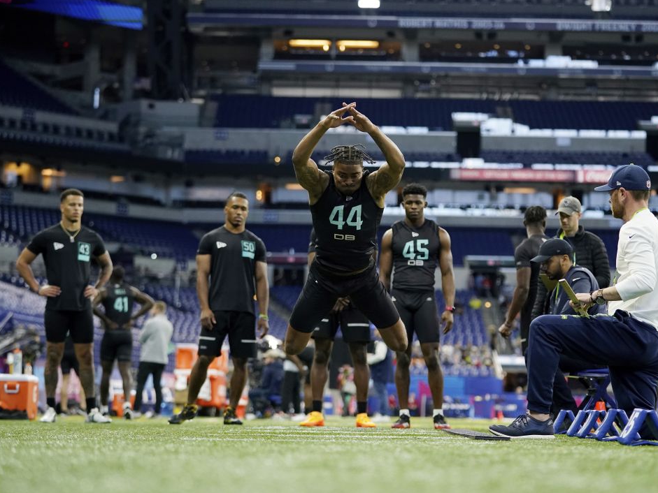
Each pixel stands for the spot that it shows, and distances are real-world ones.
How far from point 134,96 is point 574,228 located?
4049 centimetres

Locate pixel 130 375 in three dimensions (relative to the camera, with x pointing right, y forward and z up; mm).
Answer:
(-2994, 13348, -1948)

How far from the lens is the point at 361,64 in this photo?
45303 mm

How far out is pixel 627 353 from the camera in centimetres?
568

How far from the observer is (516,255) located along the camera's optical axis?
9.06 m

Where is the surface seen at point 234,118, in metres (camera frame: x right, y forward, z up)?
(-4.82, 45.08, 6.57)

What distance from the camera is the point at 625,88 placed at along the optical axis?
4786 centimetres

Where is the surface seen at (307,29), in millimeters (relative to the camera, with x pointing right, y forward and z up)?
(-1146, 46732, 11555)

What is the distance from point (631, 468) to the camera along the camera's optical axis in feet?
12.6

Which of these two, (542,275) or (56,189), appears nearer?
(542,275)

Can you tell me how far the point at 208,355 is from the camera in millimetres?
8879

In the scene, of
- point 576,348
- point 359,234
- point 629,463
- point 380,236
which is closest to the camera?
point 629,463

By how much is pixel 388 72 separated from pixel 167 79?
445 inches

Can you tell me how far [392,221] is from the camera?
40731mm

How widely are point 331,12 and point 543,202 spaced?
14.9 metres

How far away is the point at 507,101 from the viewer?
4594cm

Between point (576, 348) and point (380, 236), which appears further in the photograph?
point (380, 236)

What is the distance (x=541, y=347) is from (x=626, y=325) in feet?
1.87

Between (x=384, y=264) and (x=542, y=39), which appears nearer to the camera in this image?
(x=384, y=264)

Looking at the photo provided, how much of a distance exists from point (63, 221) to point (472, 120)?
122ft

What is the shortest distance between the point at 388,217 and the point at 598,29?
49.1 ft

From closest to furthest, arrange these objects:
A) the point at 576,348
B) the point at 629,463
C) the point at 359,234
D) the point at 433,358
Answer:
the point at 629,463 < the point at 576,348 < the point at 359,234 < the point at 433,358

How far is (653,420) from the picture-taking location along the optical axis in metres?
5.43
